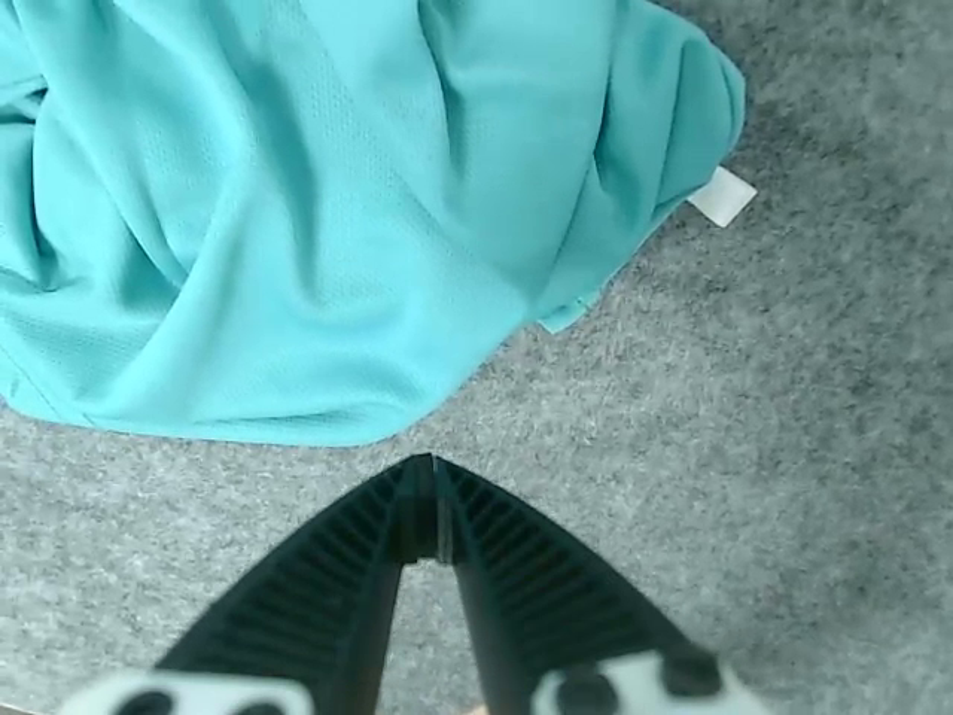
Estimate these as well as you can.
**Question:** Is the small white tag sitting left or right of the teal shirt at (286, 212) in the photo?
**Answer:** right

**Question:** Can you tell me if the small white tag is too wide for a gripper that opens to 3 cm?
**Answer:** no

